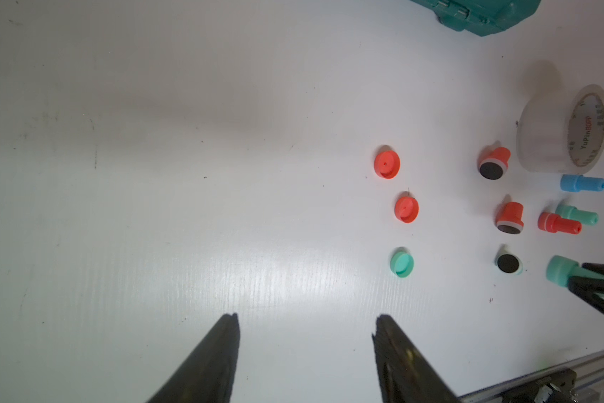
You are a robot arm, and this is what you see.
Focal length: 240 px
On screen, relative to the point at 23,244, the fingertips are lower.
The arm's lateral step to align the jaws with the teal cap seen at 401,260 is 10.5 centimeters to the right.
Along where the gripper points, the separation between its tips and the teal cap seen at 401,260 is 14.2 centimeters.
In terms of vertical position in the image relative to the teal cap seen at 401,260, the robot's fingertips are further down.
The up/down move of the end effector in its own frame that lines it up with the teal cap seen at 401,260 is 9.5 centimeters down.
